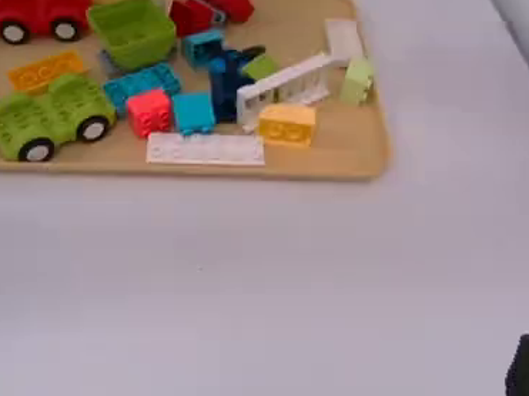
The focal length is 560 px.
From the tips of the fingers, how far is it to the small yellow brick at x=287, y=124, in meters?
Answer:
~0.383 meters.
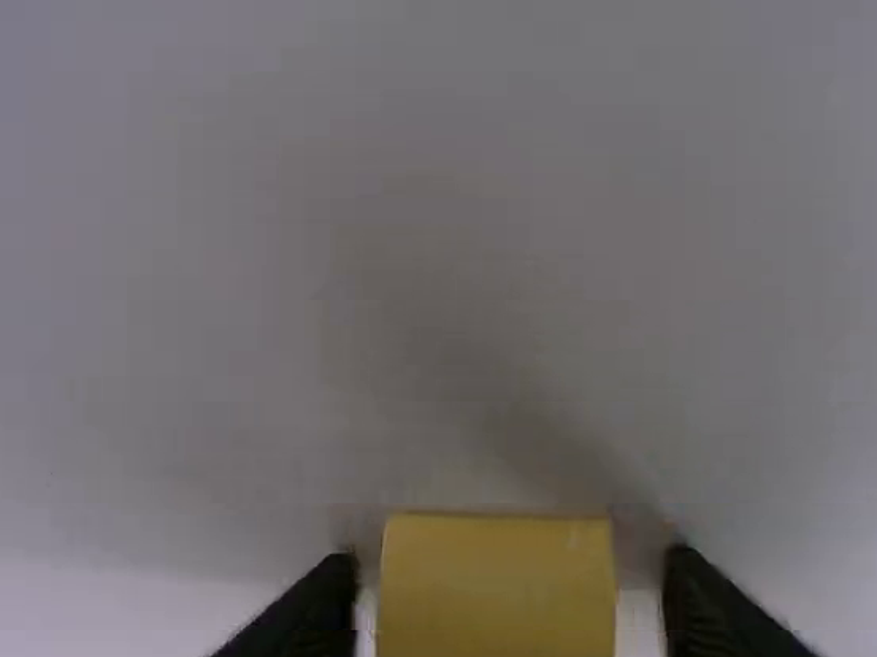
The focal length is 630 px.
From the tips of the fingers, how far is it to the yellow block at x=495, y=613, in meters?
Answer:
~0.018 meters.
